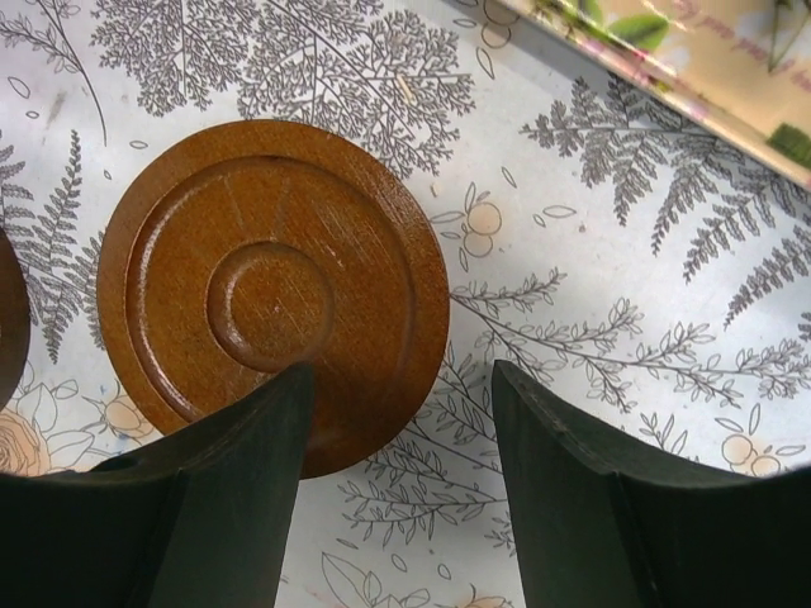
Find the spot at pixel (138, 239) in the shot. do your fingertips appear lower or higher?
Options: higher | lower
lower
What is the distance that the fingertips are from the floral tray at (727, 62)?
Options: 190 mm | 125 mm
125 mm
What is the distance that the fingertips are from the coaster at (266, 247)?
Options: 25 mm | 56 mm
56 mm
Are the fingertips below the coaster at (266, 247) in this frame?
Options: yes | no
yes
